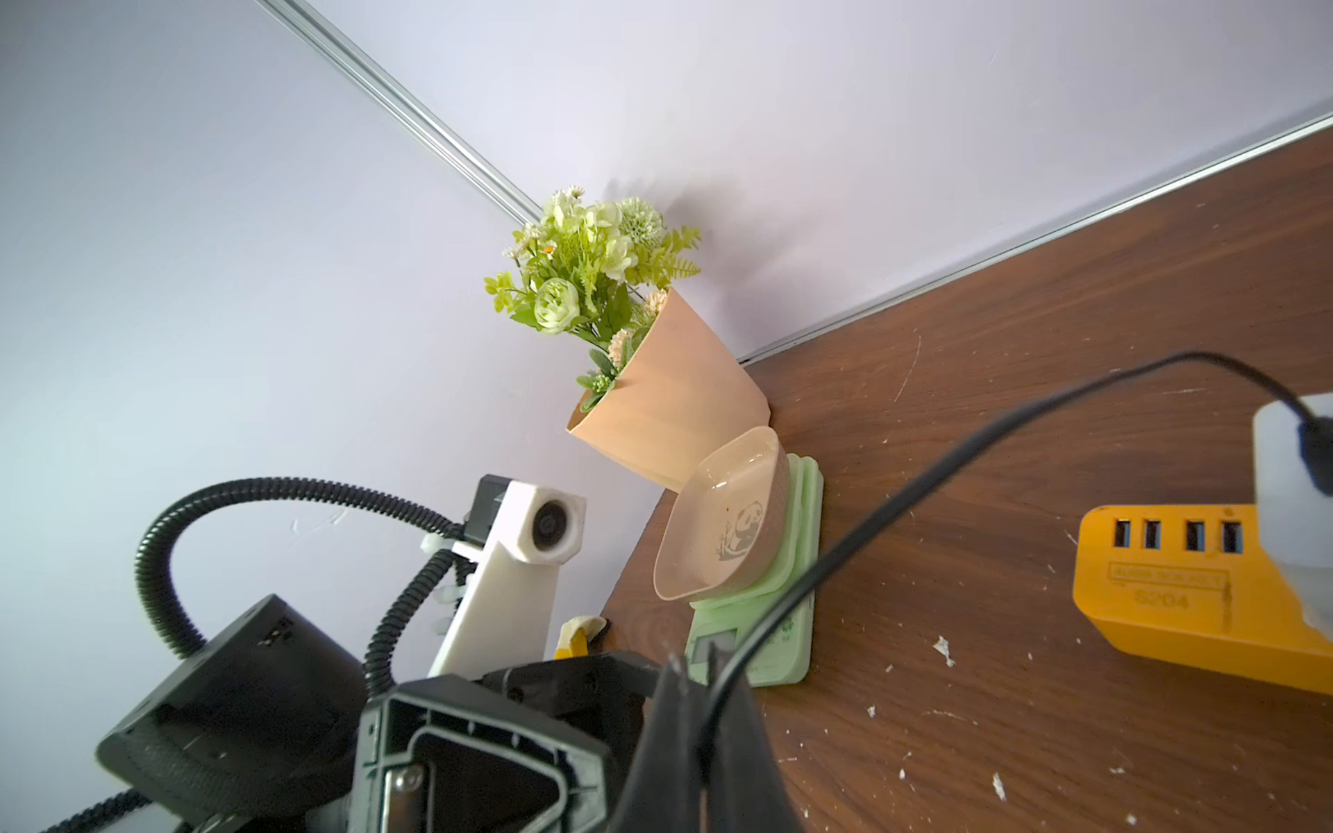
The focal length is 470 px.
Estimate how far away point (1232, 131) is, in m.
0.29
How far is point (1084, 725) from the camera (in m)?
0.19
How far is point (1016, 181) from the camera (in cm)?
38.0
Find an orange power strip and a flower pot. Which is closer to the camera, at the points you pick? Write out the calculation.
Orange power strip: pixel (1182, 591), depth ≈ 16.6 cm
Flower pot: pixel (682, 403), depth ≈ 48.1 cm
Compare the depths: 16.6 < 48.1
Closer to the camera: orange power strip
